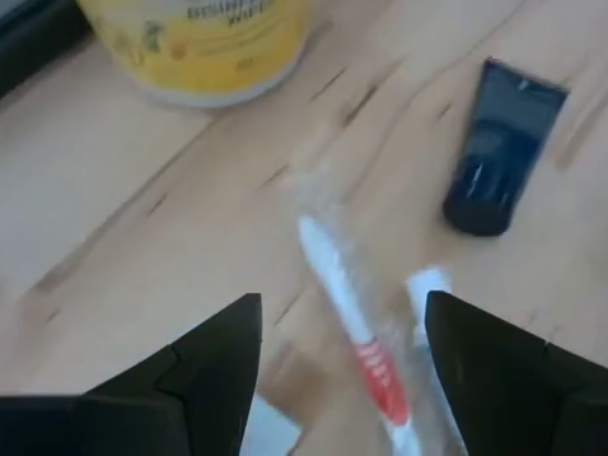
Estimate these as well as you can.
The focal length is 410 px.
> Distance, the red-white wrapped toothbrush at [340, 310] to the black tube at [501, 182]?
approximately 8.7 centimetres
> What depth would a depth sensor at the camera report for the black tube?
approximately 17.2 centimetres
> Depth of the red-white wrapped toothbrush from the viewer?
approximately 17.8 centimetres
> Looking at the picture, what's the actual width of the black tube?
approximately 3.1 centimetres
